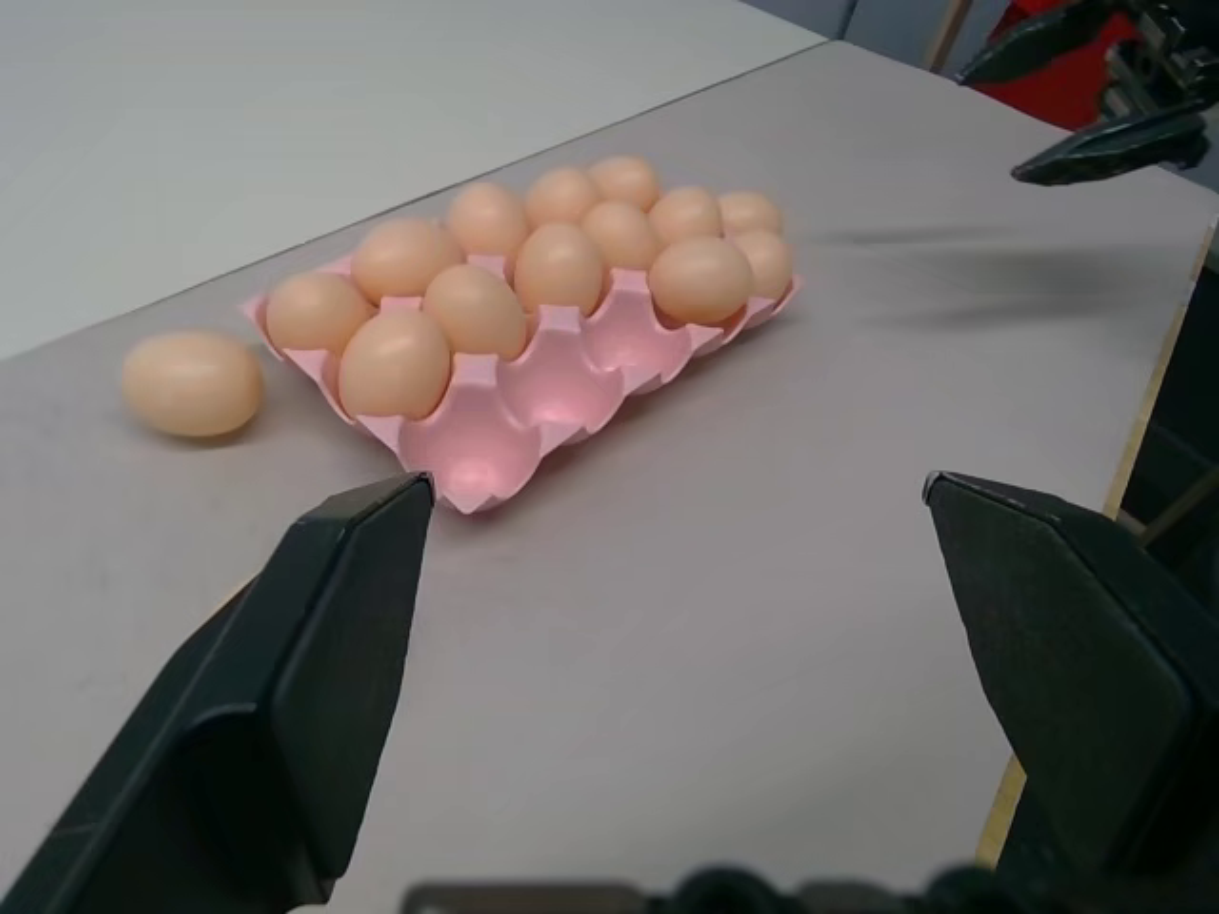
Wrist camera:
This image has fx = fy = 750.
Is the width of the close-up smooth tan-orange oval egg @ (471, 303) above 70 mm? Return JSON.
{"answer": false}
